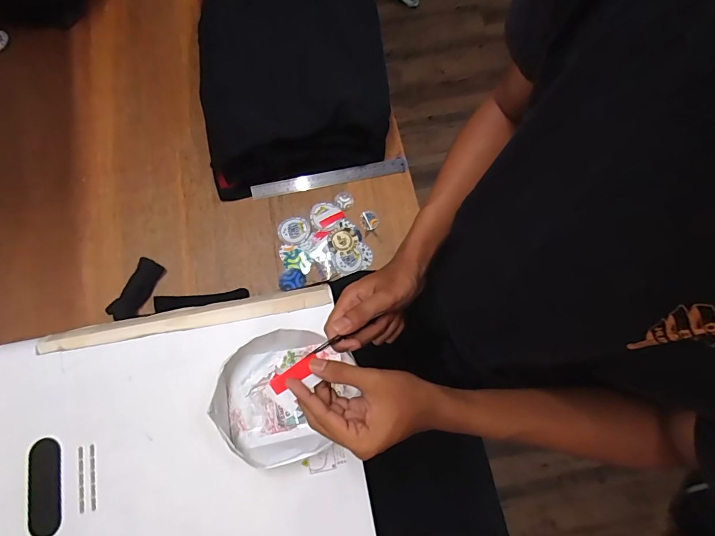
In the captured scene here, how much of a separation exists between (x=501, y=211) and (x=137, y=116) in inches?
32.11

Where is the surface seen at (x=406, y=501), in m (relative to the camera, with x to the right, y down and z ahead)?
(0.074, 0.349, 0.572)

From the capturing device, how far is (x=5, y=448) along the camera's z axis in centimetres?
52.2

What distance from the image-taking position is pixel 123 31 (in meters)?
0.900

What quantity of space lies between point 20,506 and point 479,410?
606mm

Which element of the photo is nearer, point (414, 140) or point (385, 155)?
point (385, 155)

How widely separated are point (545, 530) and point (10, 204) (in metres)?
1.810

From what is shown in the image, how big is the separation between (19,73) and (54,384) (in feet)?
2.464

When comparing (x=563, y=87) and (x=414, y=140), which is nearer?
(x=563, y=87)

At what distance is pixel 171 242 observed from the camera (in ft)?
2.523

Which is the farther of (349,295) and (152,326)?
(152,326)

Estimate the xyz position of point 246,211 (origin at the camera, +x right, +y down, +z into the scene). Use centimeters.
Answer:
(-23.0, -11.6, 79.1)

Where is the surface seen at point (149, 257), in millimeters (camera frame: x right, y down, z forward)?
(-411, -21, 753)

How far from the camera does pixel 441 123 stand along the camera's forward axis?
1.765 metres

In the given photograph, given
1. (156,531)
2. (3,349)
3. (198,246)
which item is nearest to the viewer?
(156,531)

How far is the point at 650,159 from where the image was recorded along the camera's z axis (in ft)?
1.315

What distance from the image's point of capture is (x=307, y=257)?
0.771 m

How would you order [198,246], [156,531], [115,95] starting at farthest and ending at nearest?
[115,95] → [198,246] → [156,531]

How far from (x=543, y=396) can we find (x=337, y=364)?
0.705 feet

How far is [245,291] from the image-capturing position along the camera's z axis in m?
0.746

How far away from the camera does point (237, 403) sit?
1.758 ft

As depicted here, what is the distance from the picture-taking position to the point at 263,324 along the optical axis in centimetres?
57.1

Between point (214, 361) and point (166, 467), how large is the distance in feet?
0.500
